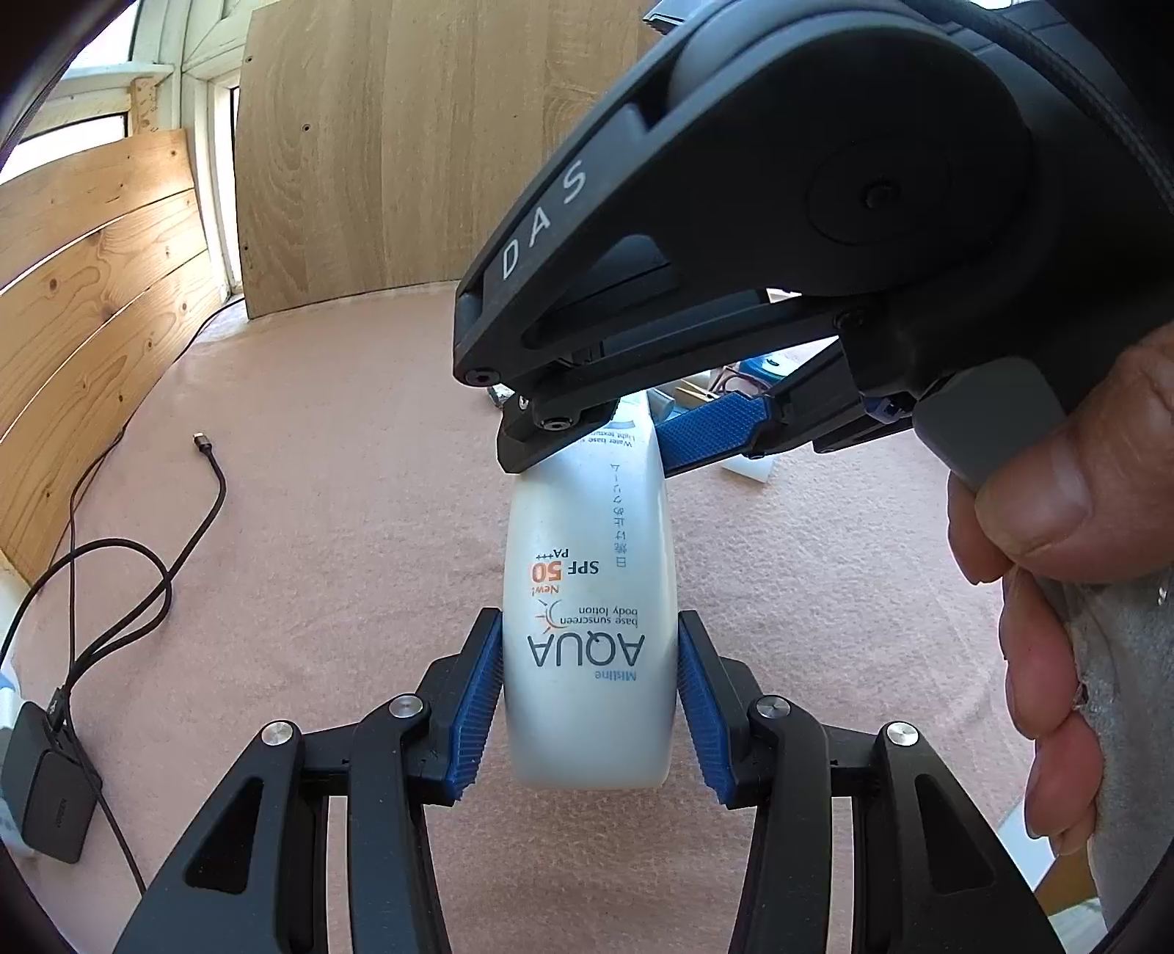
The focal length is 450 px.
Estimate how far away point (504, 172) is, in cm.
37.4
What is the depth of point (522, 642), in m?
0.102
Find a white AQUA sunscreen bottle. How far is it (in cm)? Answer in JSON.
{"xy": [588, 607], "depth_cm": 10.4}
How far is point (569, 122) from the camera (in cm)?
35.5
